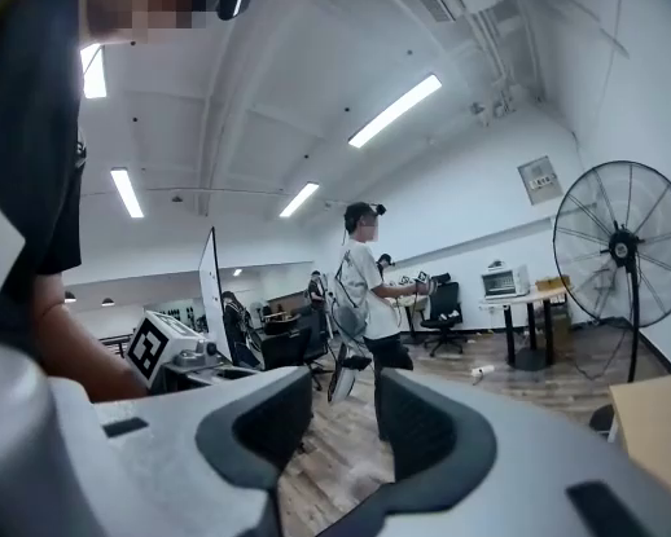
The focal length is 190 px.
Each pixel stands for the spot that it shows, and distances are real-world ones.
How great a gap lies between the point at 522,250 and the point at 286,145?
153.70 inches

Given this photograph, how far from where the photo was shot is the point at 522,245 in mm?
2084

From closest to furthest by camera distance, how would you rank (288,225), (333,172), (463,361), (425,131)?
(463,361)
(425,131)
(333,172)
(288,225)

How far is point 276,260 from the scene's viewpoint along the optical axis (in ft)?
15.948

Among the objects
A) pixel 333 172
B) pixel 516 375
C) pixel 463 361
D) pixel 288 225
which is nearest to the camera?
pixel 516 375

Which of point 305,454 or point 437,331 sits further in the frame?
point 437,331

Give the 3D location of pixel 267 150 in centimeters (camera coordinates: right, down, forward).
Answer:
(-112.2, -193.4, 287.1)

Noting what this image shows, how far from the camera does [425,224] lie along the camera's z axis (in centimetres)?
319.0

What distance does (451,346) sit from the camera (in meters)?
2.527

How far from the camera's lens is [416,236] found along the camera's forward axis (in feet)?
10.980

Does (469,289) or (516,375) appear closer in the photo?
(516,375)

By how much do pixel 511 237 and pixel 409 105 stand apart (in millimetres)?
2245

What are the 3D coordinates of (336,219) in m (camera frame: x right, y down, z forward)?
(0.008, -1.244, 4.844)

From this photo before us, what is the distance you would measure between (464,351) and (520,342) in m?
0.769

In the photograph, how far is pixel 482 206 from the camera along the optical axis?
2428 millimetres

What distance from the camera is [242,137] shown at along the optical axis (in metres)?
2.494

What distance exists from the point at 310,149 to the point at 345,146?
58.8 cm

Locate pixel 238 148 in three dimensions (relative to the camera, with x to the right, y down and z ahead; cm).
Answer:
(-152.5, -190.1, 266.0)

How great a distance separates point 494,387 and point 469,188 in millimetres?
2741

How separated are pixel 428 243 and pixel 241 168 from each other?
355.9 centimetres

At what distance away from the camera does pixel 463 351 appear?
7.289 ft

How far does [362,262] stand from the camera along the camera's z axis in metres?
1.174

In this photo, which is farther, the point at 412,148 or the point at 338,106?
the point at 412,148
